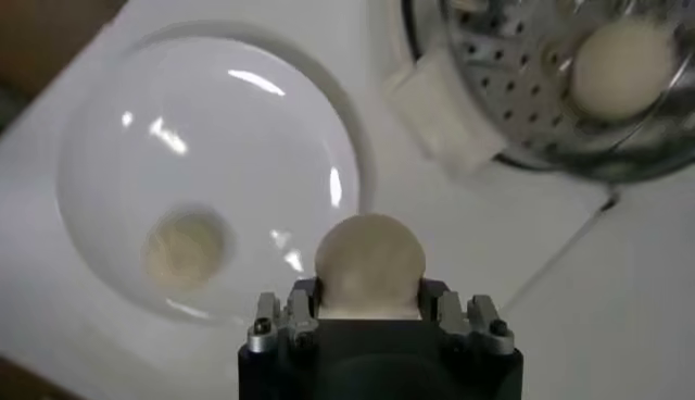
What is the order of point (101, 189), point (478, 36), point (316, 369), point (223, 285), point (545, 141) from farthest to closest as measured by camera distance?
point (223, 285), point (101, 189), point (545, 141), point (478, 36), point (316, 369)

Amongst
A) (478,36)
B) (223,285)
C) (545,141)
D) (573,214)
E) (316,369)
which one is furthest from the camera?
(573,214)

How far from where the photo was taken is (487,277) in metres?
0.504

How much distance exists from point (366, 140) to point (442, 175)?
110 mm

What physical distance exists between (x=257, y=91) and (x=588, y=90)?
1.027 ft

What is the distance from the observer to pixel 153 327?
0.435m

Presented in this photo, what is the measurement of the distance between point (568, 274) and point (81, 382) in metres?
0.667

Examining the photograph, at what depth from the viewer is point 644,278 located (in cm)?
55.0

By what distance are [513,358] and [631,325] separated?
1.925 feet

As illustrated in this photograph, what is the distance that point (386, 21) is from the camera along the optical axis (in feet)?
1.322

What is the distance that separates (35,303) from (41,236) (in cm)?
8.2

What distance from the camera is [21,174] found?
0.369m

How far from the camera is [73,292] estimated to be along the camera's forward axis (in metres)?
0.407

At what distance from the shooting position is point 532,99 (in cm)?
30.4

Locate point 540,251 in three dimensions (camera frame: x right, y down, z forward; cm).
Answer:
(27.2, 7.2, 51.0)

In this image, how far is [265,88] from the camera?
1.258 ft

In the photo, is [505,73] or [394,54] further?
[394,54]

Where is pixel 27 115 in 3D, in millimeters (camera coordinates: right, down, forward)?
(-330, -87, 359)

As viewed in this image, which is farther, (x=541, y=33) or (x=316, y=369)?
(x=541, y=33)

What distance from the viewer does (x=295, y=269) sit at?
1.471ft

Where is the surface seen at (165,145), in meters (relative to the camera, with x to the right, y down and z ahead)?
(-0.205, -0.062, 0.389)

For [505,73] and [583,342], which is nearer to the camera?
[505,73]

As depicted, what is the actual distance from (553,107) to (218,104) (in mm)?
332
